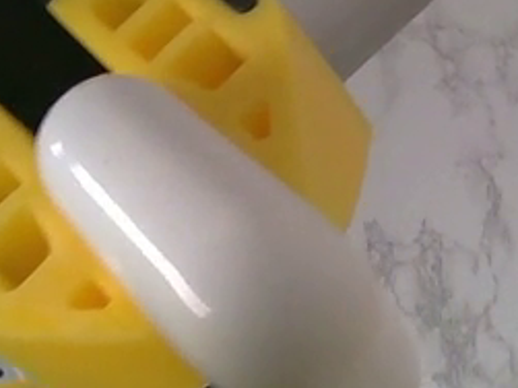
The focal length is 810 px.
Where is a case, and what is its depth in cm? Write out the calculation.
Pixel: (223, 261)
Opposite edges: (159, 330), (299, 199)
Span in the image = sqrt((299 - 159)^2 + (330 - 199)^2) = 192 px
Actual span ≈ 2.1 cm
Depth = focal length * actual span / span in the image = 810 * 2.1 / 192 = 8.9 cm
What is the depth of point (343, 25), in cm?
77.2
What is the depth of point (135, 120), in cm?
9.8
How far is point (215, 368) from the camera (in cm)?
8.5
